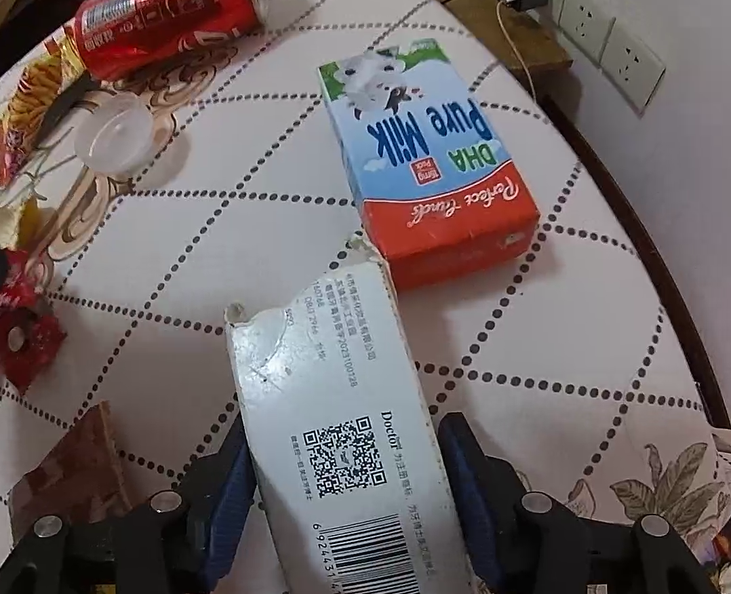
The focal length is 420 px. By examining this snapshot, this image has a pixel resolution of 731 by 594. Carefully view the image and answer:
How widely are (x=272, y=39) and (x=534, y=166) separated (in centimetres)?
15.8

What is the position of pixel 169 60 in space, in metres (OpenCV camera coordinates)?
(-0.120, -0.149, 0.210)

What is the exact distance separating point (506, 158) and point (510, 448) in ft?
0.300

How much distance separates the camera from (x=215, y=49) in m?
0.206

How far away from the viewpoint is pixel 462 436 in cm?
10.2

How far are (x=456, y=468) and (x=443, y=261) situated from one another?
6.0cm

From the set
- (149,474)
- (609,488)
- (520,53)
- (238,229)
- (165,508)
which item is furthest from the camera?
(520,53)

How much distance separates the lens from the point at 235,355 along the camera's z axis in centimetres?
10.9

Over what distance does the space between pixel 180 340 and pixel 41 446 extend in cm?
9.7

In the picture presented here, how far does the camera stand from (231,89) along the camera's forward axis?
0.623ft

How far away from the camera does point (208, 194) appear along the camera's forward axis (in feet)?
0.556

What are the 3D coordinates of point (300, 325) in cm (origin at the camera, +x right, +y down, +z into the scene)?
(-1.7, 0.8, 10.9)

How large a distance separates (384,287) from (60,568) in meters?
0.099

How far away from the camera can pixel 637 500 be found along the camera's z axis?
11.1cm

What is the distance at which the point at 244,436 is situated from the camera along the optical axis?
0.101 metres

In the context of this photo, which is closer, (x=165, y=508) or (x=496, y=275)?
(x=165, y=508)

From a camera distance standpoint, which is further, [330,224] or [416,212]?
[330,224]

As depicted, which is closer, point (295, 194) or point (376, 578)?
point (376, 578)

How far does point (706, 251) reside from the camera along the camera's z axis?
0.401 meters

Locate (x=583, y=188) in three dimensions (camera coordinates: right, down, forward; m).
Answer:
(0.088, -0.044, 0.148)

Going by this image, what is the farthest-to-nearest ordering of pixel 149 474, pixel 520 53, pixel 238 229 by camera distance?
pixel 520 53 > pixel 238 229 > pixel 149 474

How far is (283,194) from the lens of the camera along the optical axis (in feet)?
0.537

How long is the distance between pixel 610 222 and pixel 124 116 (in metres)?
0.222
